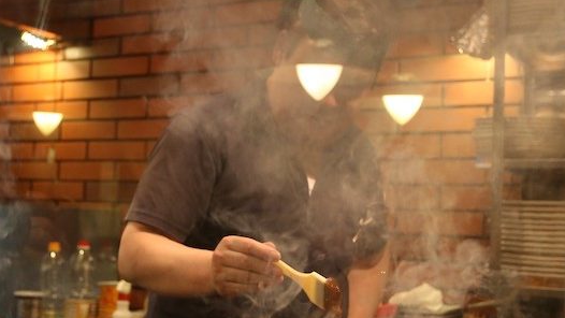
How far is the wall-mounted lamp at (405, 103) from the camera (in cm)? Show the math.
Edge pixels: (414, 79), (388, 116)
Physical size ~ 16.7 cm
Apparent size = sqrt((414 - 388)**2 + (116 - 79)**2) = 45 px
Focal length ~ 810 px
Depth = focal length * physical size / apparent size = 810 * 16.7 / 45 = 300.6 cm
